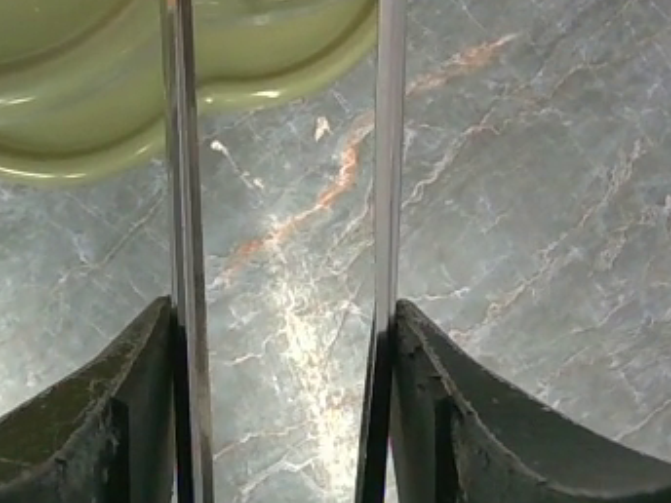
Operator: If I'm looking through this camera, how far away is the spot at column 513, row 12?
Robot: 360 mm.
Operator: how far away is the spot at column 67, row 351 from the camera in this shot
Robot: 342 mm.
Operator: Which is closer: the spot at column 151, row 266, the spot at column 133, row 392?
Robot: The spot at column 133, row 392.
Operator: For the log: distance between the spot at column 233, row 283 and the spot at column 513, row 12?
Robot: 183 mm.
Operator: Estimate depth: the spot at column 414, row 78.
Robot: 355 mm.
